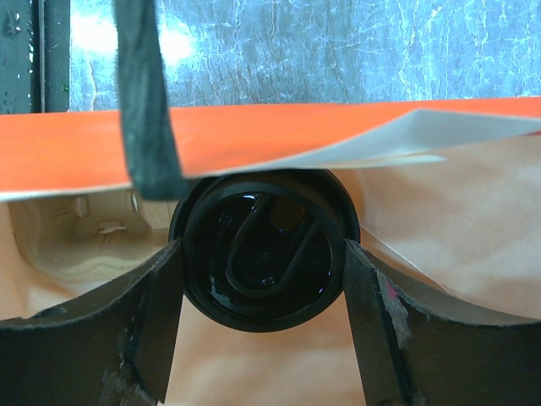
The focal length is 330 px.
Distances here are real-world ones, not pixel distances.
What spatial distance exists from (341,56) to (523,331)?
0.992ft

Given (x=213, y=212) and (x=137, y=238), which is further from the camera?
(x=137, y=238)

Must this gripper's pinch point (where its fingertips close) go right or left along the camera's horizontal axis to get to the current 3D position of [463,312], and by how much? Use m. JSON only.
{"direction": "right", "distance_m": 0.045}

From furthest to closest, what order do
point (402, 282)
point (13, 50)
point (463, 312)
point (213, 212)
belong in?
point (13, 50) > point (213, 212) > point (402, 282) > point (463, 312)

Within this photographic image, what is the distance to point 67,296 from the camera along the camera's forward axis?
263 mm

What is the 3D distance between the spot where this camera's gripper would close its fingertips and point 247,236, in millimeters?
10

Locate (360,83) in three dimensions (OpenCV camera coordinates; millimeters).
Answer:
(87, -114, 312)

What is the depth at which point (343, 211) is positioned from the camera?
0.16m

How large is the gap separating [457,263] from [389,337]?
33.2cm

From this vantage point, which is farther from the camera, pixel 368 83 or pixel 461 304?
pixel 368 83

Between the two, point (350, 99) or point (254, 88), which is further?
point (350, 99)

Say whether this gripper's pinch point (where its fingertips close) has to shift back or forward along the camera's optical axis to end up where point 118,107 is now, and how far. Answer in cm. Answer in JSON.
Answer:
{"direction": "forward", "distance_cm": 11.8}

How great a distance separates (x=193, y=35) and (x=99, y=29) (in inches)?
2.89

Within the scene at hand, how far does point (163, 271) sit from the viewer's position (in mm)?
113

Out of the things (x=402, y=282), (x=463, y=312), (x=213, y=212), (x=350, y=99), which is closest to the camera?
(x=463, y=312)

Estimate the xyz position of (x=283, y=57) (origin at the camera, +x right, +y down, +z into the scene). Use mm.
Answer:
(13, -129, 292)

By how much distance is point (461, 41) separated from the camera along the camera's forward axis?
32.6cm

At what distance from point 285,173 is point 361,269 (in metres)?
0.06

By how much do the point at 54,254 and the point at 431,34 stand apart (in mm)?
393

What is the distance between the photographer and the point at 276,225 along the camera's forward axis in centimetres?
15.1

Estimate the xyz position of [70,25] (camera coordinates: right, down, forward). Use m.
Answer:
(-0.154, -0.138, 0.254)

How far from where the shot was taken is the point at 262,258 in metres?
0.15

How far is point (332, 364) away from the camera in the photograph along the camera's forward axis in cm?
30.9

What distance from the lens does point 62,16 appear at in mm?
254

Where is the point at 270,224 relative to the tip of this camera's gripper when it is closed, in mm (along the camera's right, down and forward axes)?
(3, -11, 2)

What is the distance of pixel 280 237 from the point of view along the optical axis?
0.15 metres

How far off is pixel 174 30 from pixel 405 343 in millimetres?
282
